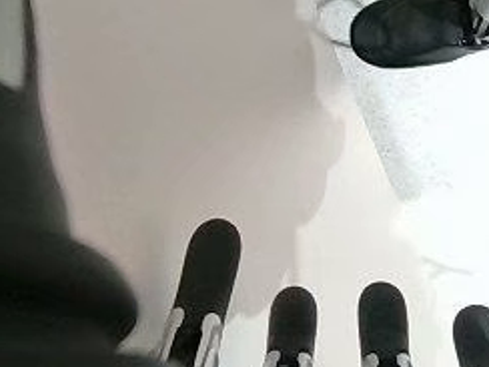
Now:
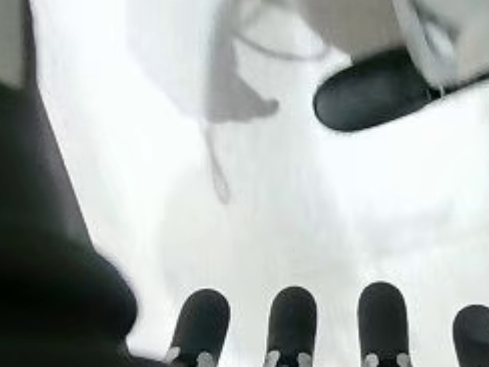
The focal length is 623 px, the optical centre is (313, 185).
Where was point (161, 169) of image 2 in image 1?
[451, 109]
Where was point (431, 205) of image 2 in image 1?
out of view
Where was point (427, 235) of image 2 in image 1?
out of view
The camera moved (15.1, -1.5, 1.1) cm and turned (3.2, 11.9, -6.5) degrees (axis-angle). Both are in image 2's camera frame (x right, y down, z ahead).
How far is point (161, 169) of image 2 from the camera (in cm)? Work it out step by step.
Match in image 1: (451, 109)
Lens distortion: small
With the camera's turn undone = (451, 109) rotated by (-3.2, -11.9, 6.5) degrees = (325, 154)
Shift in x = 325 - 161 = 164 px
Pixels from centre = 325 - 313 = 12 px
Depth = (focal length × move right - pixels from centre × move ahead) / shift = (623 × 15.1 - 12 × 1.1) / 164 = (9407.3 - 13.2) / 164 = 9394.1 / 164 = 57.3 cm
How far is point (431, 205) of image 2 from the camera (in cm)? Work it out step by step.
Match in image 1: out of view, so can't triangulate
Estimated depth ≈ 61.3 cm
